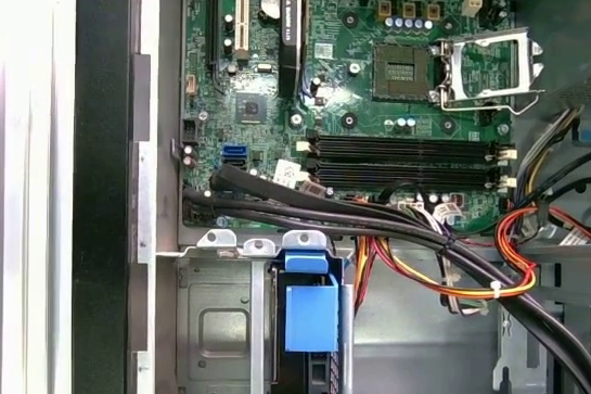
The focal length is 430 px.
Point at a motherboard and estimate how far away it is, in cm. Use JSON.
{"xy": [310, 94], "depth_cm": 30.7}
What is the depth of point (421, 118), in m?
0.32
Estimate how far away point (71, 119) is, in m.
0.31
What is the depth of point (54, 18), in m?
0.31
